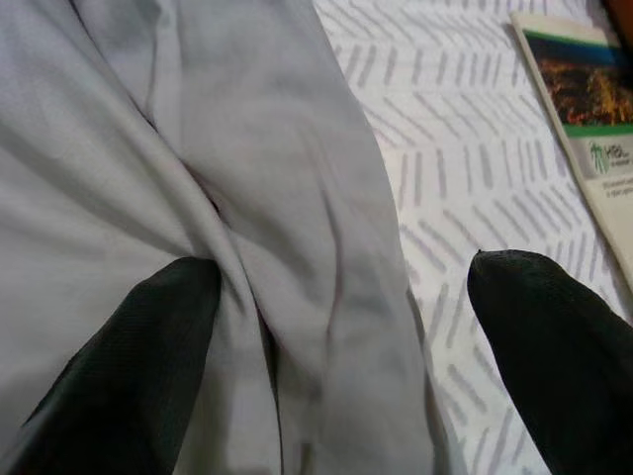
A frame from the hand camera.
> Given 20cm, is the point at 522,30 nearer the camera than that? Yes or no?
no
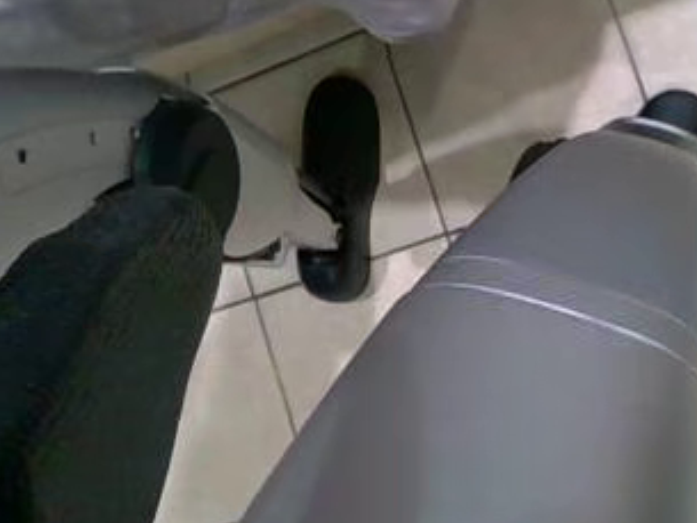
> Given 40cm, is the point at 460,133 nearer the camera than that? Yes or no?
no
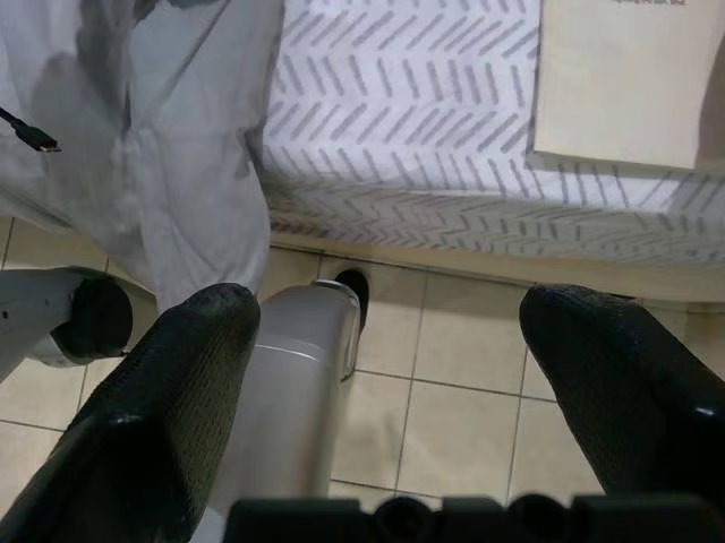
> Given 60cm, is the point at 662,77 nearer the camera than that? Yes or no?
yes
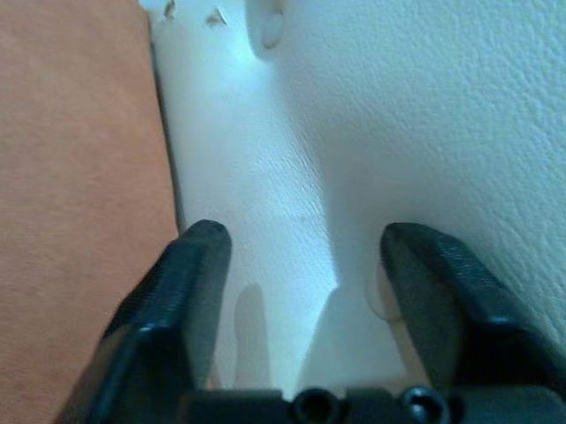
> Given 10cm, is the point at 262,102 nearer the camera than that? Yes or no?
no
